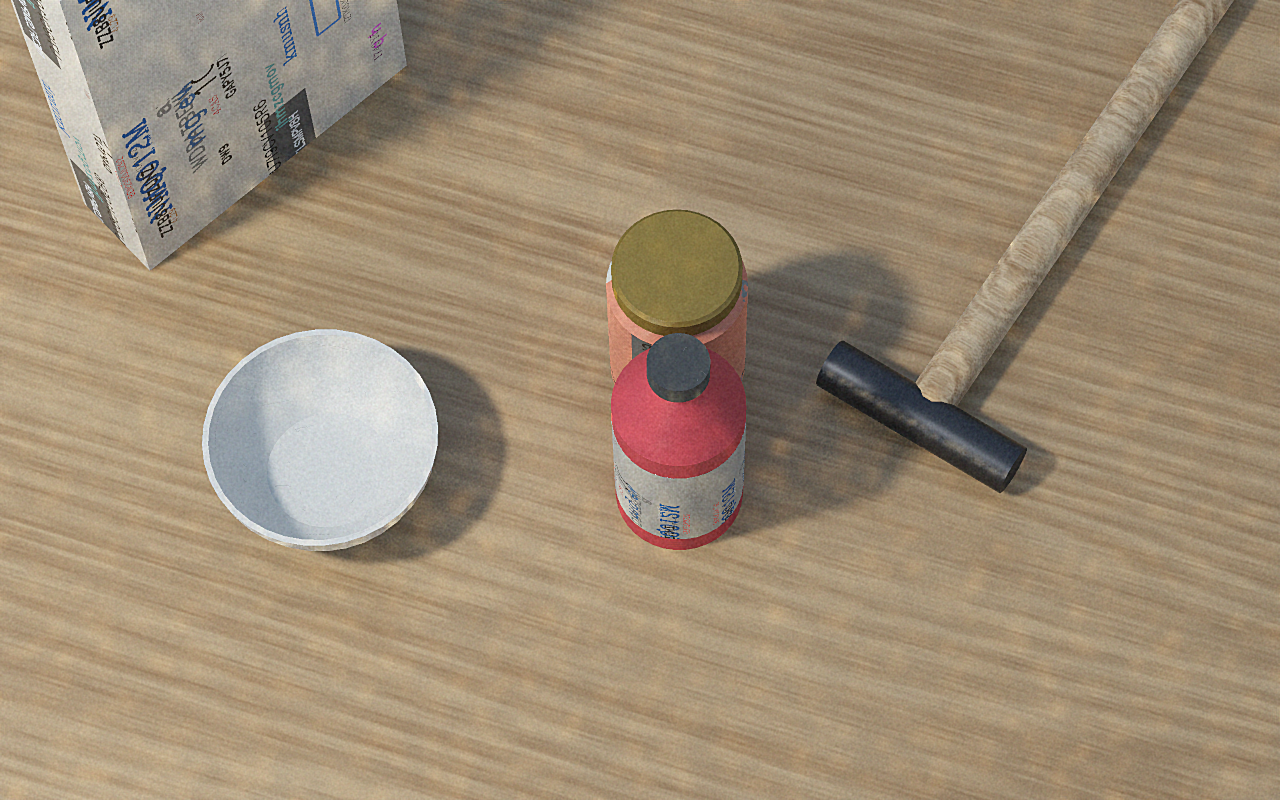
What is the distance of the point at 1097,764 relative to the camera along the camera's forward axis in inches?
63.59

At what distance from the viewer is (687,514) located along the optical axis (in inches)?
63.84

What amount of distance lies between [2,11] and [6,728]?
41.4 cm

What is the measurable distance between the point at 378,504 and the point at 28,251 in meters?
0.242

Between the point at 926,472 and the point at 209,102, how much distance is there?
40.9cm

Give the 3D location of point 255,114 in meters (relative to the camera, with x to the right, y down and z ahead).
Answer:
(-0.199, -0.147, 1.696)

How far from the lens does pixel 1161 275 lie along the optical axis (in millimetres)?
1724

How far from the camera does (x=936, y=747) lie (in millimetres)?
1620

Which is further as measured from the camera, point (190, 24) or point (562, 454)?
point (562, 454)

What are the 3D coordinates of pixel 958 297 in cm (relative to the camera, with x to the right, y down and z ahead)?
(16.7, -5.4, 172.1)

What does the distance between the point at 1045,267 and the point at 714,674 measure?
27.8 cm

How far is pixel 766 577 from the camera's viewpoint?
1.658 meters

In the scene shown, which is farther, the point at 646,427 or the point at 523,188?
the point at 523,188

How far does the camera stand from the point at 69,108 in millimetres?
1619

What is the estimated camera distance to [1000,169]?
175.2 cm

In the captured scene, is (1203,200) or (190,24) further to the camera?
(1203,200)

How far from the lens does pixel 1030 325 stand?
1714 millimetres
